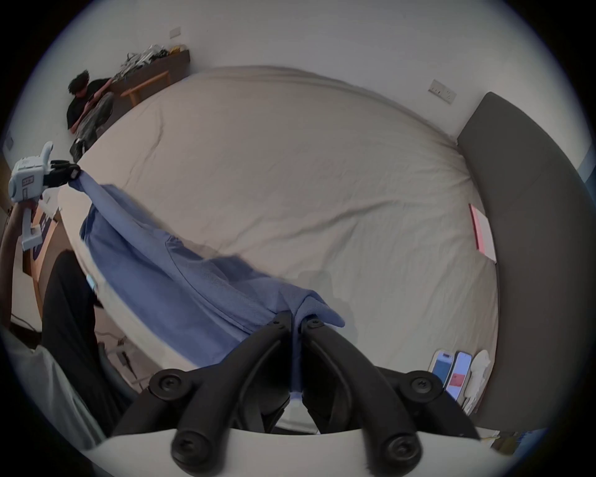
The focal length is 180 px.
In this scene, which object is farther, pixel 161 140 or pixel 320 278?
pixel 161 140

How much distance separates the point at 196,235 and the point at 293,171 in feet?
0.824

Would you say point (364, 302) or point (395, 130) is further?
point (395, 130)

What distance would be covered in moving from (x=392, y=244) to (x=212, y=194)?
0.395 meters

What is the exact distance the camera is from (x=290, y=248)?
0.308 m

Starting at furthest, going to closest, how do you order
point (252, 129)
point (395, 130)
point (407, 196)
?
point (395, 130)
point (252, 129)
point (407, 196)

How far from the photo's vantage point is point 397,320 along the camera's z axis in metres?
0.273

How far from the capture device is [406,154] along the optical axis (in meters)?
0.503

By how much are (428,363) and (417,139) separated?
0.828 metres

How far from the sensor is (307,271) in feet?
0.964

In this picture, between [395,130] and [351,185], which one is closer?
[351,185]

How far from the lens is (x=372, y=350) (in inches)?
9.76

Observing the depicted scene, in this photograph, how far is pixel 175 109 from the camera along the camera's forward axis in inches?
20.38

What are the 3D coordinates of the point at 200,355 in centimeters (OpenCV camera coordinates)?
(-14.7, 17.5, 20.0)

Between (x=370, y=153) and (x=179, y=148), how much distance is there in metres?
0.569

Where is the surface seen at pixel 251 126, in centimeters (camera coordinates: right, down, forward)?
(-14.2, -34.5, 46.0)

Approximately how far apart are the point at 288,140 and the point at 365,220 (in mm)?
300

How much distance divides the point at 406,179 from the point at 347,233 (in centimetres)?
29.3

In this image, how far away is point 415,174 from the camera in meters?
0.458

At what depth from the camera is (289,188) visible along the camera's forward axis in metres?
0.364

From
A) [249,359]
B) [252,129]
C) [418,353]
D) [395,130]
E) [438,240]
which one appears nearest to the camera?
[249,359]

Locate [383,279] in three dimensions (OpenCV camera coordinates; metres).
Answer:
(0.162, 0.076, 0.303)

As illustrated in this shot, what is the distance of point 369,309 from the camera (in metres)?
0.278
